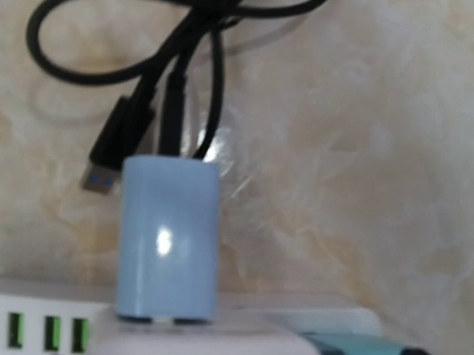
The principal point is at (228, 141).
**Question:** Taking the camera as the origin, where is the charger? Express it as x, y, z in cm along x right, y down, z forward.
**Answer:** -1.6, 2.4, 11.6

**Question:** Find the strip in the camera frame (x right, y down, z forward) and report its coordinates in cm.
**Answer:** -6.7, 6.0, 13.9

